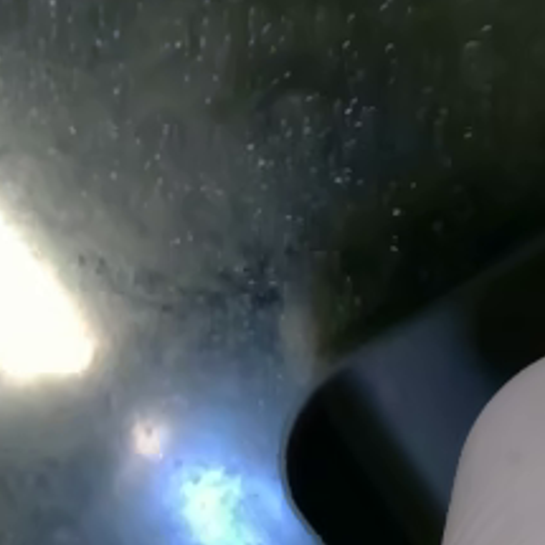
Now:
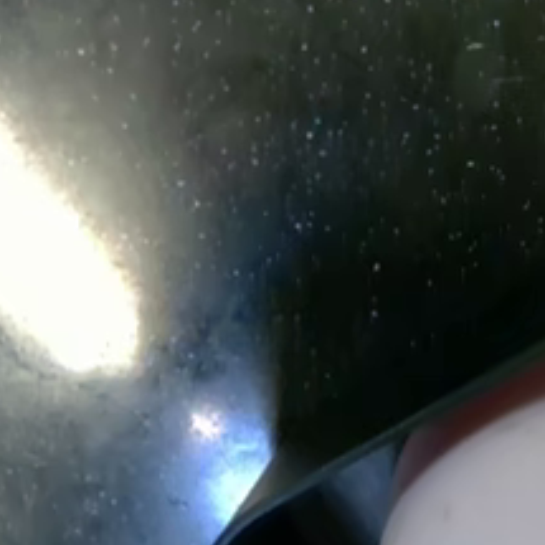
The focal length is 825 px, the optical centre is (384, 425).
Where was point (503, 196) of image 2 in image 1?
[491, 158]
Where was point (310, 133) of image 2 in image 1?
[349, 109]
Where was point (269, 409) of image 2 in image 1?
[312, 330]
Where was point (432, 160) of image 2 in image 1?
[438, 130]
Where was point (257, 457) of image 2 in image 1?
[305, 365]
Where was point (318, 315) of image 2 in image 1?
[351, 250]
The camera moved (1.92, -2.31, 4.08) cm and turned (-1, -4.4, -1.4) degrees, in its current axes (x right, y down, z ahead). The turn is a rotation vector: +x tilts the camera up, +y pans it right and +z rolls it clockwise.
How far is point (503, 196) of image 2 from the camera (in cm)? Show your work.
In image 1: (491, 158)
Lens distortion: small
Without the rotation = (491, 158) rotated by (1, 4.4, 1.4) degrees = (564, 142)
Parallax in x = 564 - 503 = 61 px
Pixels from centre = 564 - 384 = 180 px
Depth = (focal length * move right - pixels from centre * move ahead) / parallax = (825 * 1.92 - 180 * 4.08) / 61 = (1584 - 734.4) / 61 = 849.6 / 61 = 13.9 cm
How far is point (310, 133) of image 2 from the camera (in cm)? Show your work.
In image 1: (349, 109)
Lens distortion: small
Without the rotation = (349, 109) rotated by (1, 4.4, 1.4) degrees = (420, 92)
Parallax in x = 420 - 310 = 110 px
Pixels from centre = 420 - 384 = 36 px
Depth = (focal length * move right - pixels from centre * move ahead) / parallax = (825 * 1.92 - 36 * 4.08) / 110 = (1584 - 146.88) / 110 = 1437.12 / 110 = 13.1 cm
